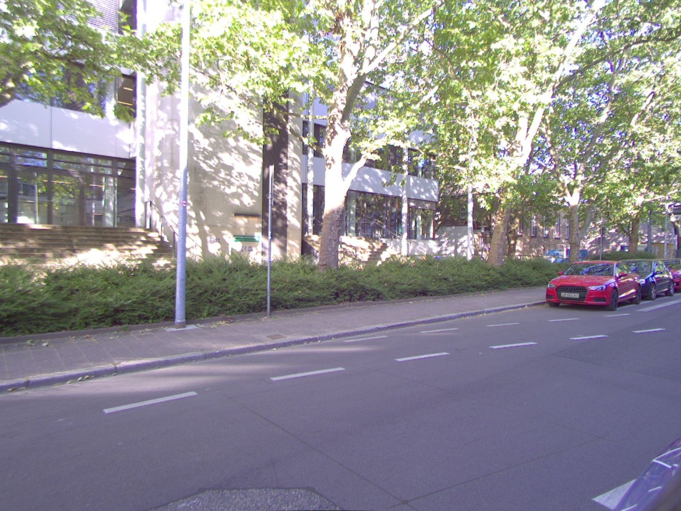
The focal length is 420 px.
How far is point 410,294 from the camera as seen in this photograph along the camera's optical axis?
1282 centimetres

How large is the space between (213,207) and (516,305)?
459 inches

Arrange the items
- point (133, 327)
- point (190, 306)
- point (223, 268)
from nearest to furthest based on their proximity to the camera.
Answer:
point (133, 327) < point (190, 306) < point (223, 268)

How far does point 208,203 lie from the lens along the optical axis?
55.1 feet

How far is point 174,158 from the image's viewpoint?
1626 centimetres

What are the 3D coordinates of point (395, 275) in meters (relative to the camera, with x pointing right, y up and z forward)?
(1.66, -0.59, 12.97)

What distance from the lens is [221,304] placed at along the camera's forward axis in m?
8.93

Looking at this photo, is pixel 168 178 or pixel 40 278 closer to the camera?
pixel 40 278

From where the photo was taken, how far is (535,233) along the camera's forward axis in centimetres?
5288

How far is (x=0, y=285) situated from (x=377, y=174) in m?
25.5

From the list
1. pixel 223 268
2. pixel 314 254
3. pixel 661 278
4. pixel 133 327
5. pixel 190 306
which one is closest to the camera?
pixel 133 327

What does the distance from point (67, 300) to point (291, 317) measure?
424cm

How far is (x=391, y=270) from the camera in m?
13.9

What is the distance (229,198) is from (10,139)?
29.0 ft

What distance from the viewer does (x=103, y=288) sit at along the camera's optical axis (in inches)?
309

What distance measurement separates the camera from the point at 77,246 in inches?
524

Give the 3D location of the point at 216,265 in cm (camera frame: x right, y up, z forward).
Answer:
(-302, -24, 1020)

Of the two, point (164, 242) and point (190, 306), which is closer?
point (190, 306)

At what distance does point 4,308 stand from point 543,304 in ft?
44.5

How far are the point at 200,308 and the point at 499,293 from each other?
10724 millimetres

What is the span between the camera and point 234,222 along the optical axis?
57.5 ft

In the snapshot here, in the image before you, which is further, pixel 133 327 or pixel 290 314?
pixel 290 314

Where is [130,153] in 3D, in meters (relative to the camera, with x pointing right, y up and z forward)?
(-9.61, 4.52, 19.02)
